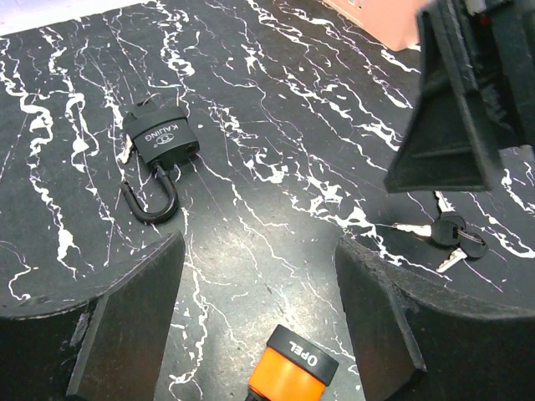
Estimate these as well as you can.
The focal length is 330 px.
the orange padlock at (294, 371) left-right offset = Right by 2.2 cm
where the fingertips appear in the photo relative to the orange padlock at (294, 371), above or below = Above
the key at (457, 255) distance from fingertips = 20.6 cm
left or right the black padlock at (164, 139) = Left
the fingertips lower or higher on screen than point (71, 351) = Higher
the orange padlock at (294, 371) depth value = 19.9 cm
